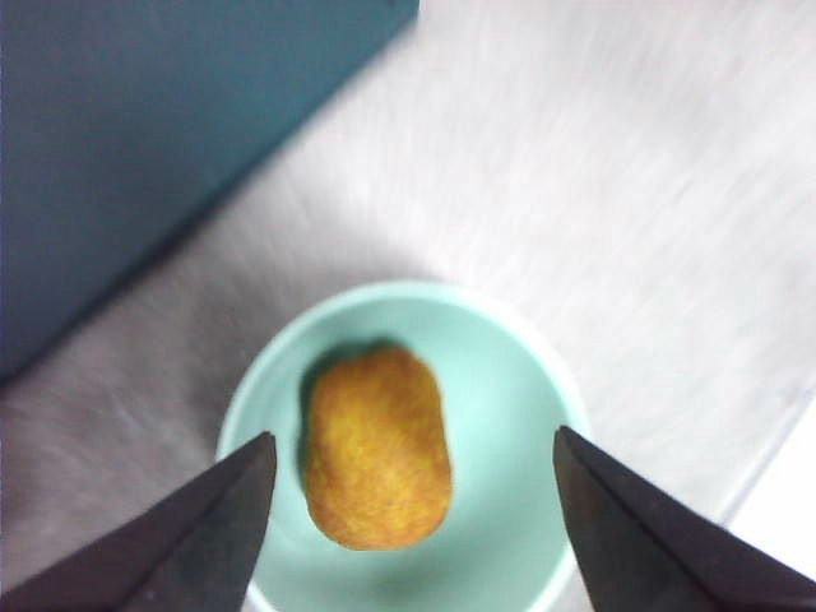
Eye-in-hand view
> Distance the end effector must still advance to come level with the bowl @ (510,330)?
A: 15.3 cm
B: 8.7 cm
B: 8.7 cm
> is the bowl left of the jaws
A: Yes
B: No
B: No
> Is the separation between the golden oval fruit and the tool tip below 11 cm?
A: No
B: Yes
B: Yes
